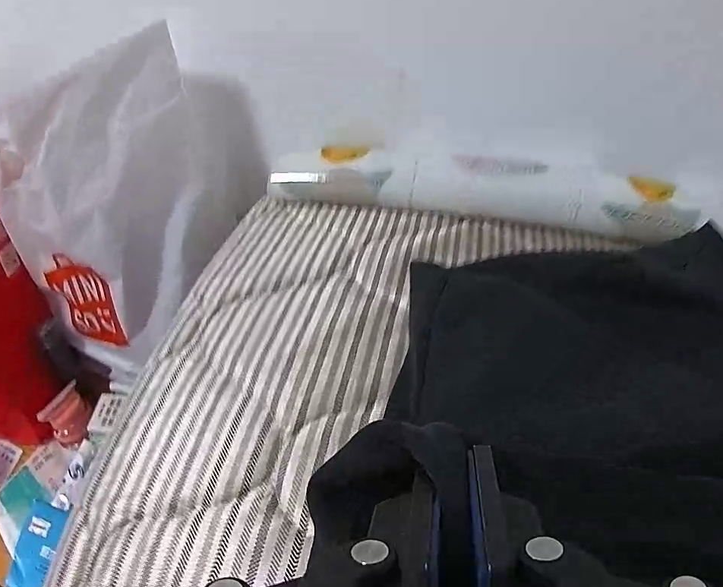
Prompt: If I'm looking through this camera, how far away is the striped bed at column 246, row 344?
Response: I'd estimate 27.3cm.

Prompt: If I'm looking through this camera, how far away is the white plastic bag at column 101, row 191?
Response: I'd estimate 32.5cm.

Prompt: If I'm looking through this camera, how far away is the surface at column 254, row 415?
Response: I'd estimate 23.3cm.

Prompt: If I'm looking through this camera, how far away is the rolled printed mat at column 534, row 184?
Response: I'd estimate 35.0cm.

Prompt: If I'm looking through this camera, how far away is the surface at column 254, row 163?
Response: I'd estimate 42.4cm.

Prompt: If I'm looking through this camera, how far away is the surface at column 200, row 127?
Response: I'd estimate 37.1cm.

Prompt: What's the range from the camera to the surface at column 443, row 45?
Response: Its depth is about 33.9cm.

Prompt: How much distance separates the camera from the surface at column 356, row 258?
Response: Looks like 33.2cm.

